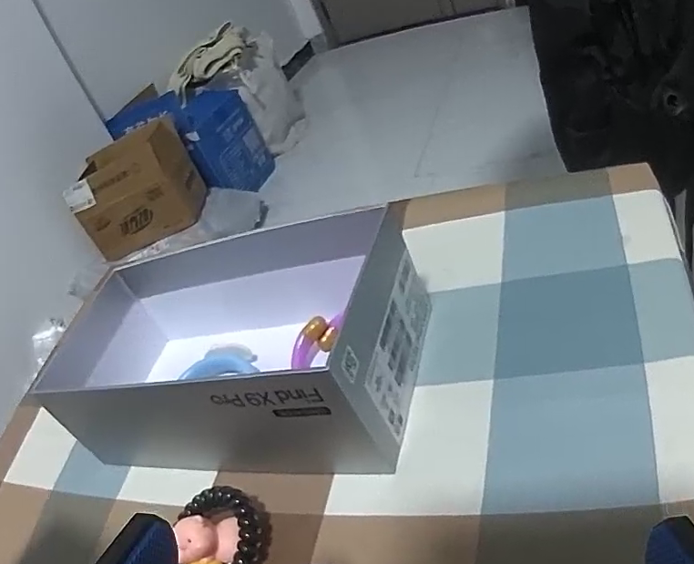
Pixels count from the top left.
how far apart the spot at (168, 374) and the spot at (124, 115)
Give it in mm. Number only.
Answer:
1254
Estimate how far from the lens the spot at (86, 173) is. Give it in mm. Number only.
Answer:
1244
I'd like the distance from the camera to the spot at (283, 549). Give it in mm. Number only.
Answer:
201
